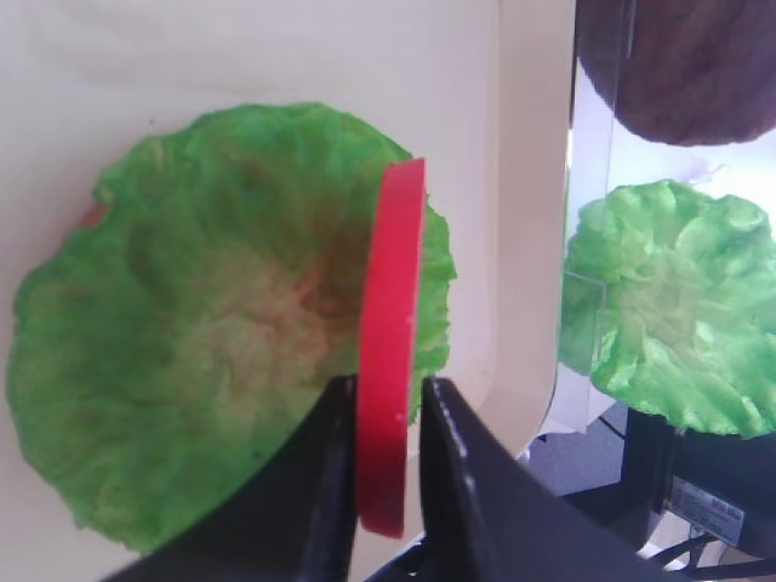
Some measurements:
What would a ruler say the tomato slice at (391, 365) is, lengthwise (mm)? Probably 65 millimeters.
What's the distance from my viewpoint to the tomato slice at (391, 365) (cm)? That's 9.1 centimeters.
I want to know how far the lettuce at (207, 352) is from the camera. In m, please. It's roughly 0.142 meters from the lens.
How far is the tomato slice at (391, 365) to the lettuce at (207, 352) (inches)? Looks like 2.7 inches.
